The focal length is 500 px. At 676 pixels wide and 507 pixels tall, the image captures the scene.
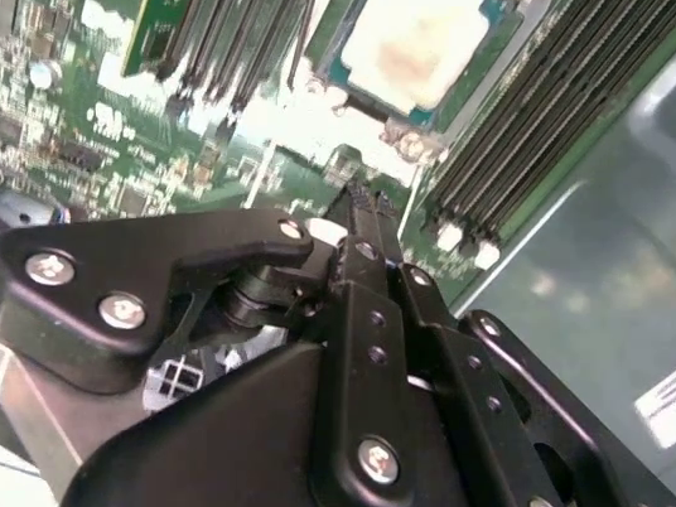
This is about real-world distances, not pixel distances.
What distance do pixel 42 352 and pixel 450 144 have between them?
0.584 ft

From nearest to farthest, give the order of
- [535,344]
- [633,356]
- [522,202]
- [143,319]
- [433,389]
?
[143,319] < [433,389] < [633,356] < [535,344] < [522,202]

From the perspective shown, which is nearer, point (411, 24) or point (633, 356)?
point (633, 356)

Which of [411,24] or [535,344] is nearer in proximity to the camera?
[411,24]

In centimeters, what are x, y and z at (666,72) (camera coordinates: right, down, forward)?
(12.6, -7.0, 19.3)

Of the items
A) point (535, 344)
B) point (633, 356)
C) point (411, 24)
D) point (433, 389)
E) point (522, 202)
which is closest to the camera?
point (433, 389)

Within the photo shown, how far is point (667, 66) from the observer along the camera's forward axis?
19.2 centimetres

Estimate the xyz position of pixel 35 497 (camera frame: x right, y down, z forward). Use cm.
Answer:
(-13.5, 10.9, 21.9)

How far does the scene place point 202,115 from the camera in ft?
0.611

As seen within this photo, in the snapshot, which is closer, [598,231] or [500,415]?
[500,415]

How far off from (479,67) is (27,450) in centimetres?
18.6

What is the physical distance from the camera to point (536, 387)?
4.12 inches

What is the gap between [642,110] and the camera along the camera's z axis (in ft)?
0.649

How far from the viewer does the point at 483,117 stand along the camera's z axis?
0.204 meters

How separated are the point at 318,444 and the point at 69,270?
0.042m

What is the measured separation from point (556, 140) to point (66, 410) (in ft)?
0.665

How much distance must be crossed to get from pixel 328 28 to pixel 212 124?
56mm

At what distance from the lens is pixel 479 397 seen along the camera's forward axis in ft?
0.280

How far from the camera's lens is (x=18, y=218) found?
0.248m

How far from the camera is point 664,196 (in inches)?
6.75

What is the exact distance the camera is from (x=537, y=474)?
2.94 inches

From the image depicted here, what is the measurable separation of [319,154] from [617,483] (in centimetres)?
16.2

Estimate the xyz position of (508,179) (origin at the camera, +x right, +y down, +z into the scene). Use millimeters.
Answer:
(74, -32, 217)
